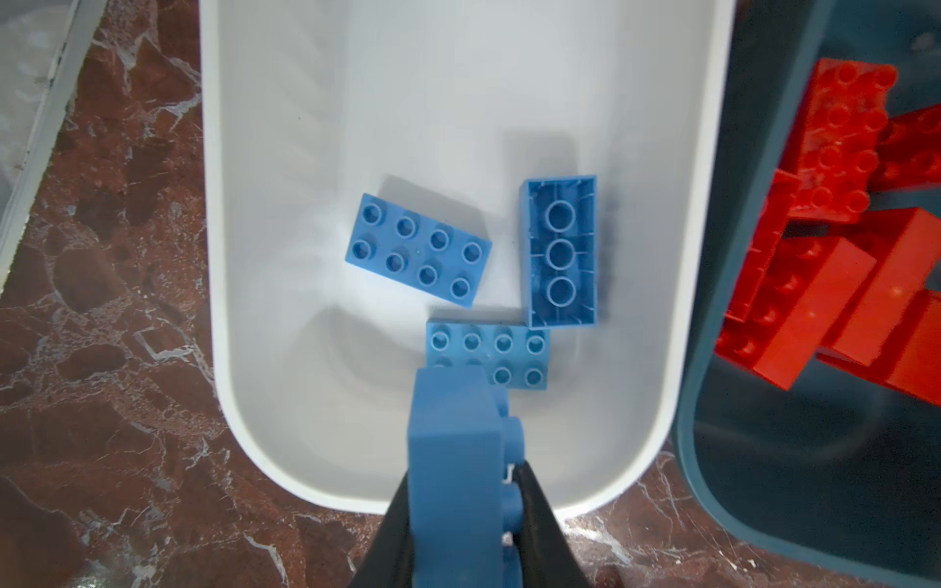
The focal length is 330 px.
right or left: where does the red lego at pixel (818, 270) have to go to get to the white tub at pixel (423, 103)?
Left

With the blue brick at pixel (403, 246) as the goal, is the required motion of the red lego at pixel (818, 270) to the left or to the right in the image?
Left

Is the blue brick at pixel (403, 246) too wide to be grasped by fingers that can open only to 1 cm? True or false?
True

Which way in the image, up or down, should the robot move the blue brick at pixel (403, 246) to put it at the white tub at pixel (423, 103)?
Up

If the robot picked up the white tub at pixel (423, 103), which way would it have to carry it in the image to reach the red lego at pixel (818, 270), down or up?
Down

